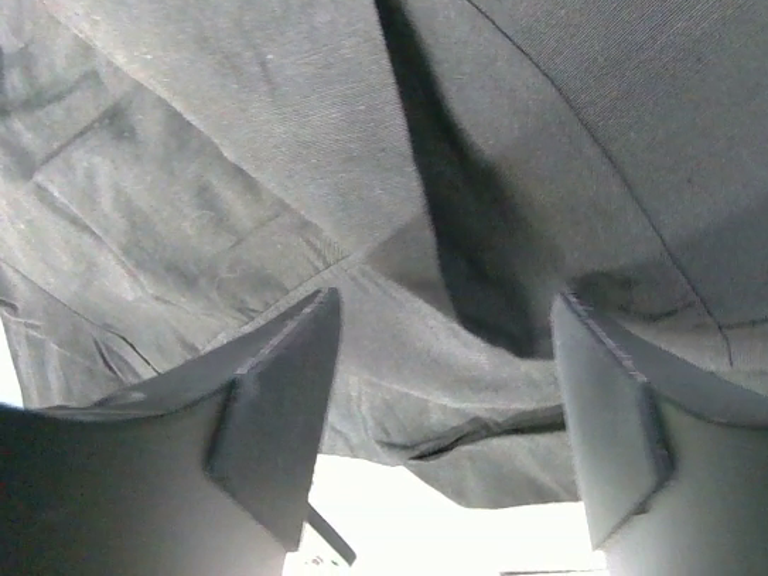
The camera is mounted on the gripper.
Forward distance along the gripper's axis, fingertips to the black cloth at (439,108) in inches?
approximately 1.6 in
